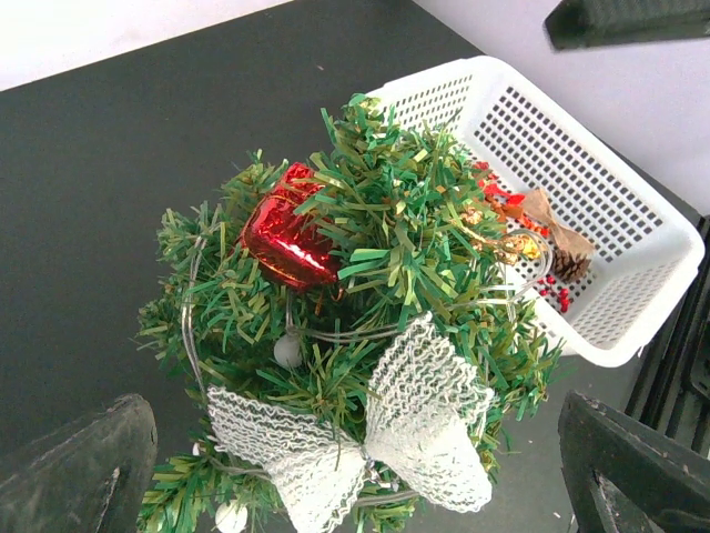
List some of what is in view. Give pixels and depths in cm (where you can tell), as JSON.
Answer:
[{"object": "red gift ornament", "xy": [286, 240], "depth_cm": 15.0}, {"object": "white mesh bow", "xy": [366, 436]}]

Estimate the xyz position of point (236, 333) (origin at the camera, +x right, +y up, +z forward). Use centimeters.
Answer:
(-4.7, -2.5, 17.1)

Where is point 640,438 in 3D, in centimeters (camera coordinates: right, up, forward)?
(4.7, -2.8, 7.1)

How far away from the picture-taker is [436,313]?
0.136 m

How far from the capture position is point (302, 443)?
0.509 feet

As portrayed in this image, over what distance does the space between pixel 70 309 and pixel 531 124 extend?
1.800 feet

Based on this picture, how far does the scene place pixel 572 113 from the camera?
80.4 cm

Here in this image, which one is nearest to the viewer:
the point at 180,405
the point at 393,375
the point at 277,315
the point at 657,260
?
the point at 393,375

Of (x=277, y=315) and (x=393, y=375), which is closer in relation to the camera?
(x=393, y=375)

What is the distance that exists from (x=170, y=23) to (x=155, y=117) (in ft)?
0.504

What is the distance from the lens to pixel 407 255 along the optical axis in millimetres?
117

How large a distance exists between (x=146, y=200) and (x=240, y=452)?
0.341m

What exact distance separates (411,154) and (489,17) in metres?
0.848

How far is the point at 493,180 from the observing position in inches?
23.15

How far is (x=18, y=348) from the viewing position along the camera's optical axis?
0.336 m

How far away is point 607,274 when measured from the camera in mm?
538

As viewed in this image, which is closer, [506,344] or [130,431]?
[130,431]

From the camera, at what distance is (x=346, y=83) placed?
0.616m
